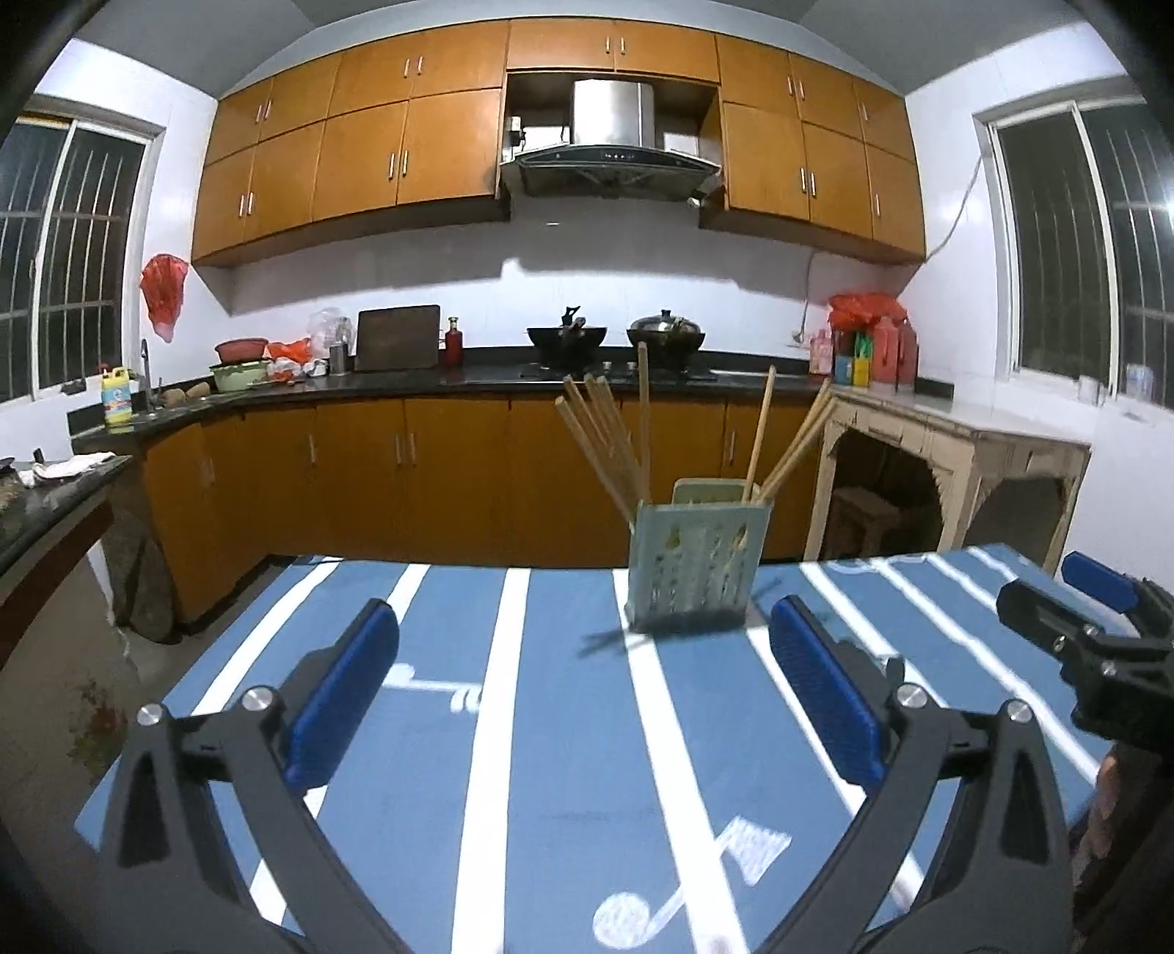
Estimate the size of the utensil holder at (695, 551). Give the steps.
Physical size ~ 16.1 cm
Edges: (692, 630), (704, 478)
Size in the image = sqrt((704 - 692)**2 + (630 - 478)**2) = 152 px
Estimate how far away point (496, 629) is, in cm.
44.6
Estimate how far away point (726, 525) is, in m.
0.411
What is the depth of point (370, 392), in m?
1.475
